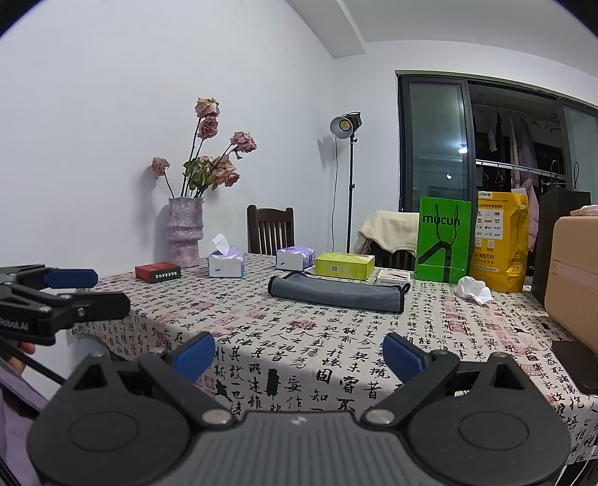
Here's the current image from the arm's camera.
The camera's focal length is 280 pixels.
### is the spot at (384, 306) nearer to camera compared to the spot at (110, 372)
no

### depth from camera for the spot at (173, 239)
Roughly is fine. Answer in a sentence.
That's 85 centimeters.

### Give me the depth of the spot at (124, 160). Roughly is fine. Tell me briefly.
Roughly 70 centimeters from the viewpoint.

### Quick one: depth of the spot at (120, 188)? Roughly is fine. Answer in a sentence.
I'd estimate 71 centimeters.

### Please report how much more distance separates the camera from the spot at (202, 63) than from the spot at (77, 224). Roughly is fine. Tell me briefly.
Close to 29 centimeters.

